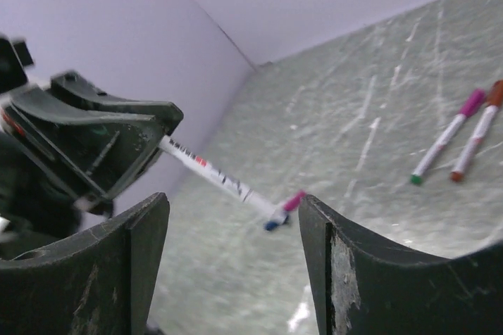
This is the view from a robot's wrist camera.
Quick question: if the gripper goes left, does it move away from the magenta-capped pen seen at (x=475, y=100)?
Yes.
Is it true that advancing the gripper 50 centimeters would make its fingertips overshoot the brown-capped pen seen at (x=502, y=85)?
Yes.
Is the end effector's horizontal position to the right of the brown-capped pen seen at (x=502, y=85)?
No.
